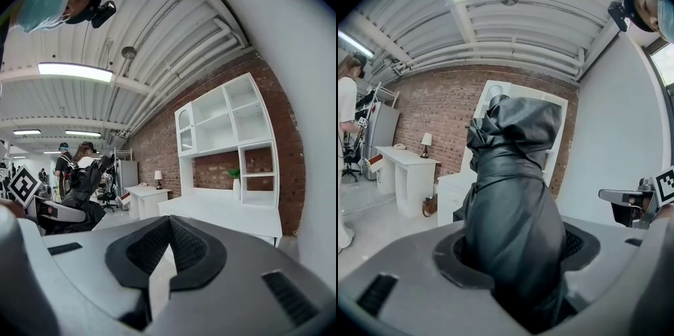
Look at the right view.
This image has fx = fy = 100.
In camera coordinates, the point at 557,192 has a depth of 134 centimeters.
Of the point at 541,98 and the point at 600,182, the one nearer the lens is the point at 600,182.
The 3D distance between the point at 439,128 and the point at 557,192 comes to 215 centimeters.
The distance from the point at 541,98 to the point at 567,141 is 73 centimeters.
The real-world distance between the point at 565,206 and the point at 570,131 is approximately 110 centimeters.
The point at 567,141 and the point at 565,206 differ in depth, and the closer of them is the point at 565,206.
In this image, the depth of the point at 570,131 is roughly 126 centimeters.
